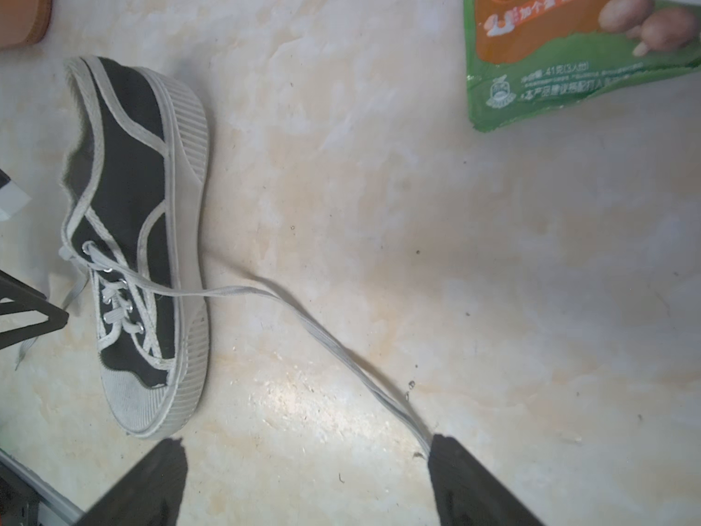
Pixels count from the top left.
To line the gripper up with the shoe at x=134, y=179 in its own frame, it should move 4.2 inches left and 1.8 inches up.
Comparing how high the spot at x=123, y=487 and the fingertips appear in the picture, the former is lower.
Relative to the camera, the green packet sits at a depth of 5.2 inches.
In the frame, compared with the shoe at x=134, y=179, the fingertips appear lower.
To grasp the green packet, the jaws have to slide right.
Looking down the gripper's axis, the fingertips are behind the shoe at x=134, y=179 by 5.0 inches.
